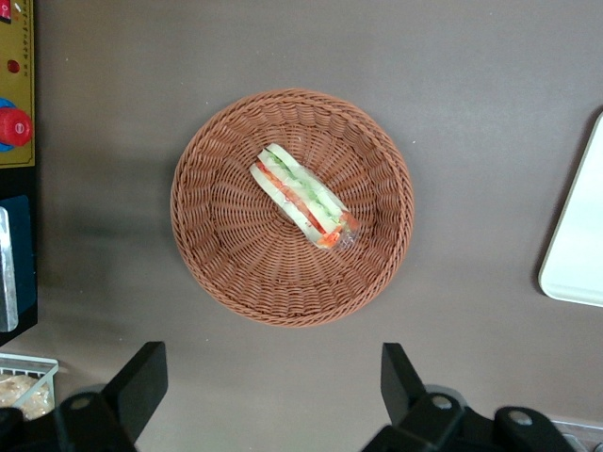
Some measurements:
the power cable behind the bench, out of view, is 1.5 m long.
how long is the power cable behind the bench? the power cable is 1.5 m long.
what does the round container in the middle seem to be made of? it seems to be made of woven wicker.
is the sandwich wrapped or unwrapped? wrapped
the depth at the red button at 14,127? Round it. Spell it out. Forty-three centimetres.
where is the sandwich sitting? in the round basket
When you look at this picture and think about how far things are from the camera, which would you say is nearer, the round reddish-brown basket at 226,254 or the spot at pixel 335,424? The round reddish-brown basket at 226,254.
